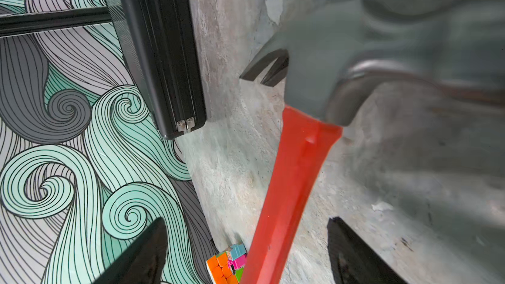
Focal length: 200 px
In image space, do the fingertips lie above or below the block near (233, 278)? above
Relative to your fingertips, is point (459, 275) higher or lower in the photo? lower
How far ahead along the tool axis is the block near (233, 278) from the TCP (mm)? 135 mm
